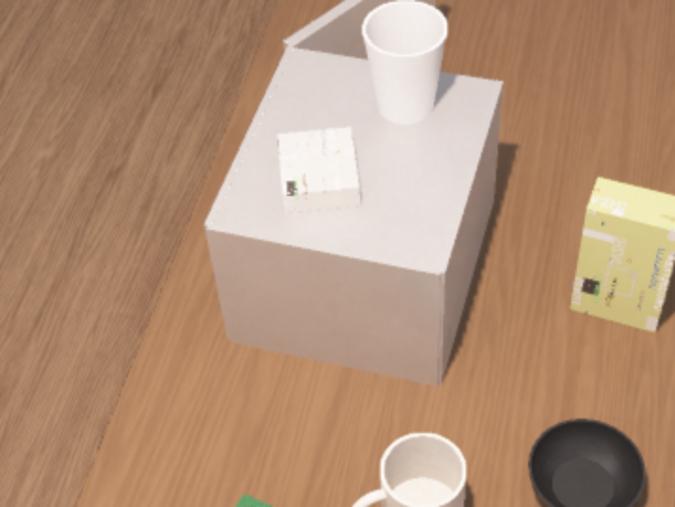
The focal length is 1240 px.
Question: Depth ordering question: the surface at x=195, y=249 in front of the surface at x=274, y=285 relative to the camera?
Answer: no

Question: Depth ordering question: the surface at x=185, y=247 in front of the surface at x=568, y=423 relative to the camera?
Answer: no

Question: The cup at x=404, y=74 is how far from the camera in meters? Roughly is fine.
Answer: 1.2 m

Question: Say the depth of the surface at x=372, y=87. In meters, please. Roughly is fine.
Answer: 1.3 m

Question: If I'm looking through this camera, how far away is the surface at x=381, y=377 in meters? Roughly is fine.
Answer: 1.3 m

